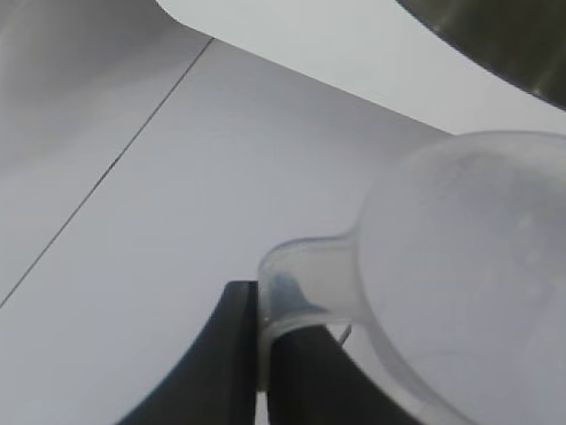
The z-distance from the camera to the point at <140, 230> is 55.3 cm.
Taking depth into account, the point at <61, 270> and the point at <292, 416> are 53.2 cm apart.
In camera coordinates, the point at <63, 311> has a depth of 55.0 cm.
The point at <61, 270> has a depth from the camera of 56.4 cm.
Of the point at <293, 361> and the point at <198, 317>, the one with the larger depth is the point at <198, 317>.
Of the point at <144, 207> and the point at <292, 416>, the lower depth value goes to the point at <292, 416>.
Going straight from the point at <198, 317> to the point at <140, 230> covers 10.3 cm.
